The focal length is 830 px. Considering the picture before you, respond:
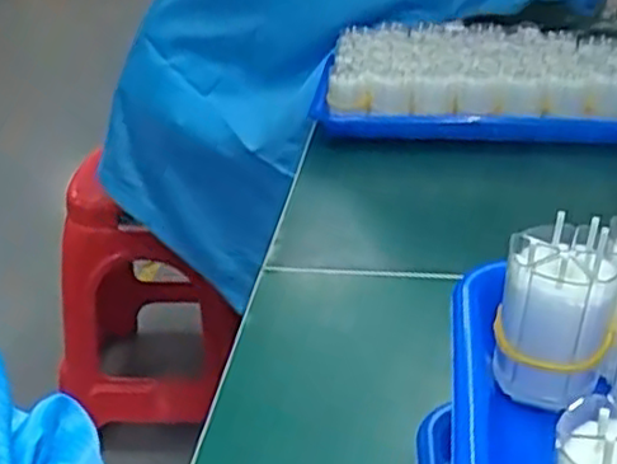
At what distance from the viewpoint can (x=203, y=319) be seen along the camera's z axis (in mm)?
1763

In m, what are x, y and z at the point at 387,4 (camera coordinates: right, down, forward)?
(0.103, -0.294, 1.083)

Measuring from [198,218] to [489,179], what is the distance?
48.5cm

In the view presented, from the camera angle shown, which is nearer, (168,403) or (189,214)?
(189,214)

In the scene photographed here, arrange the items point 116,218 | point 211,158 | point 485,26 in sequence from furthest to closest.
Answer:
point 116,218 → point 211,158 → point 485,26

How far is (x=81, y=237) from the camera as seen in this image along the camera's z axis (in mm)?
1428

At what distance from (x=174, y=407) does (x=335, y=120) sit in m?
0.808

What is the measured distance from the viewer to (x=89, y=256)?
1.431 m

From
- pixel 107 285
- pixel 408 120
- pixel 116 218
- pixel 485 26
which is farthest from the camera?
pixel 107 285

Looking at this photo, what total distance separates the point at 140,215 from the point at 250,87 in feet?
0.894

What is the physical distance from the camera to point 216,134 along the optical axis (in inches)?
42.94

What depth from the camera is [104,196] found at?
1.348 meters

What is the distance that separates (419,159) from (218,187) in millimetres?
392

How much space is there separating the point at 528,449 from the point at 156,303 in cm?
154.9

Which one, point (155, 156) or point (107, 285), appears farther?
point (107, 285)

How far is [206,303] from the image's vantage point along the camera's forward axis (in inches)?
68.40

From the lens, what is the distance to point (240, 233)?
1126 mm

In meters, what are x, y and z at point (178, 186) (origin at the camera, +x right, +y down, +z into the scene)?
(-0.182, -0.064, 1.167)

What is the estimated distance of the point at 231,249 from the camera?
1.140m

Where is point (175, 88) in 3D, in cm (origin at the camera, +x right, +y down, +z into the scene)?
(-18.0, -19.5, 113.3)

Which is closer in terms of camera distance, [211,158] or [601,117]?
[601,117]

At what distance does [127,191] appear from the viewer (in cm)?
126.6

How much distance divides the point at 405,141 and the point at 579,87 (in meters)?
0.171
